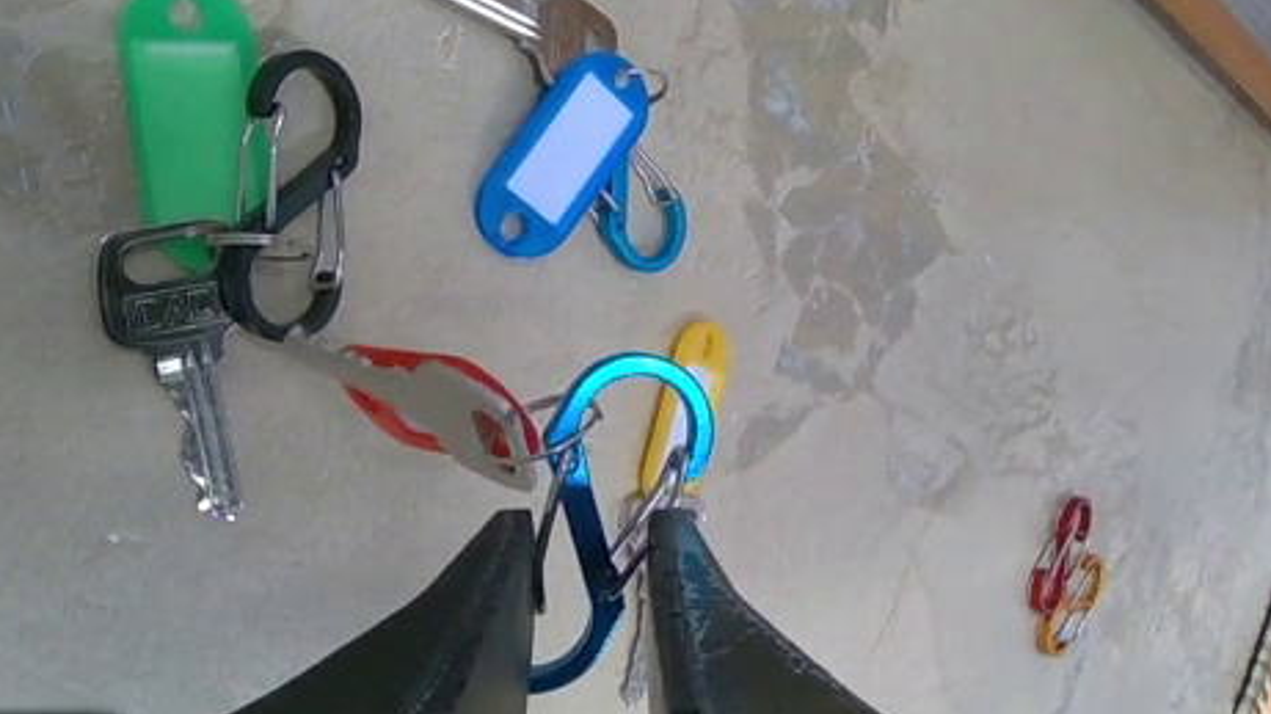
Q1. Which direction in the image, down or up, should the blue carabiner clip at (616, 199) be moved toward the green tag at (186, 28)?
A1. up

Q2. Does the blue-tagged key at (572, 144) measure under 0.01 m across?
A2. No

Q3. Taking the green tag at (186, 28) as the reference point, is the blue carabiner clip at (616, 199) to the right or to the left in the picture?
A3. right

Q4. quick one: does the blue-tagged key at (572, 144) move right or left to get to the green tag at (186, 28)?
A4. left

